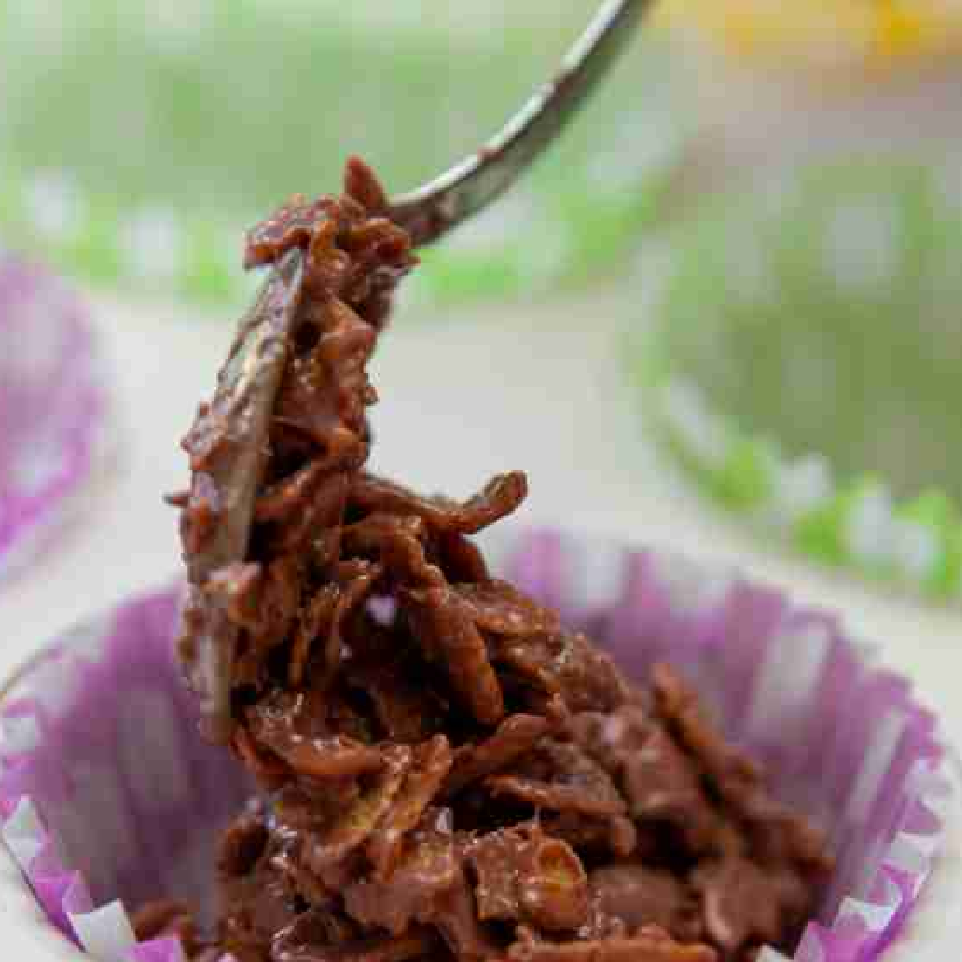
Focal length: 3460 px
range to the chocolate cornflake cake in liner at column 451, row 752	0.239 metres.
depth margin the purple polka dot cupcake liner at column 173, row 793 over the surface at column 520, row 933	0.039 metres.
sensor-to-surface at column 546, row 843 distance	0.235 metres.
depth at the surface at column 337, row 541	0.235 metres.
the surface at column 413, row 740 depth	0.240 metres.
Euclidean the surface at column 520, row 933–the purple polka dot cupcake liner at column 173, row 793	0.046 metres.
